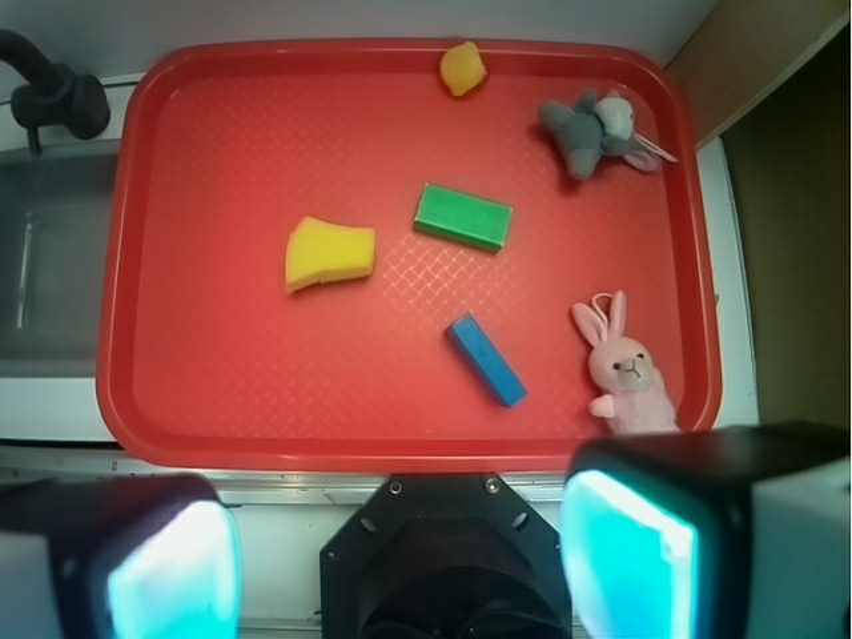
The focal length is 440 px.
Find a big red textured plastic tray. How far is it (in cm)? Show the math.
Position in the image: (145, 266)
Opposite edges: (108, 256), (707, 256)
Size in pixels = 707 − 108 = 599 px
Physical size ≈ 40.9 cm
Depth = focal length × physical size / size in pixels = 440 × 40.9 / 599 = 30.0 cm
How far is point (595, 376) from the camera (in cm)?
28.0
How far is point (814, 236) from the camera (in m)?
0.26
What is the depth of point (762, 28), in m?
0.23
